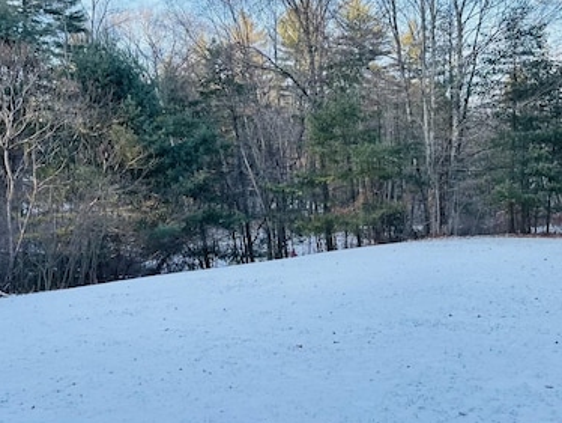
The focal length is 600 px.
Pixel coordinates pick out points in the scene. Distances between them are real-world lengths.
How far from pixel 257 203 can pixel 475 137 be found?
26.7 feet

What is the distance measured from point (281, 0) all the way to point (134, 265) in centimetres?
1079

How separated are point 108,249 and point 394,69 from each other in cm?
1457

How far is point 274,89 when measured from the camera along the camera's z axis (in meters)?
23.9

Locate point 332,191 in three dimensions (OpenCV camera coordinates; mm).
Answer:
(1740, -680, 20789)

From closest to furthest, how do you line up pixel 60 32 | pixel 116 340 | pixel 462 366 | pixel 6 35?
pixel 462 366 → pixel 116 340 → pixel 6 35 → pixel 60 32

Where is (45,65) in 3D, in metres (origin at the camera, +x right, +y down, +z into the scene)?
(-7.20, -4.47, 17.71)

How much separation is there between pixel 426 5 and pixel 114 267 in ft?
42.5

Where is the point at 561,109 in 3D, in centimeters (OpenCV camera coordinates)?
(937, -346, 2109)

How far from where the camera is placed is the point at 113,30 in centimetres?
2497

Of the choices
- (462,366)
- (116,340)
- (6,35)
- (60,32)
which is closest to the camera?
(462,366)

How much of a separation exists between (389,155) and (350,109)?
6.11 ft

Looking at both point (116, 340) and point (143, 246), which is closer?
point (116, 340)

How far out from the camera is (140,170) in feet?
60.6

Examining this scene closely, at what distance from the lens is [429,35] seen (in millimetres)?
19915

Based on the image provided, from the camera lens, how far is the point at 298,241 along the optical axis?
23.1 metres

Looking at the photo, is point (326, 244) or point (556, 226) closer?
point (326, 244)

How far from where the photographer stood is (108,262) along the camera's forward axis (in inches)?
691

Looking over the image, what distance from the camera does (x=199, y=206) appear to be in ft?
66.3

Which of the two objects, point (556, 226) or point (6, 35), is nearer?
point (6, 35)

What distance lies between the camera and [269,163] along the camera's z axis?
2421cm

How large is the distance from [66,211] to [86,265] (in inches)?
64.2

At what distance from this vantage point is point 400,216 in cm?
2123
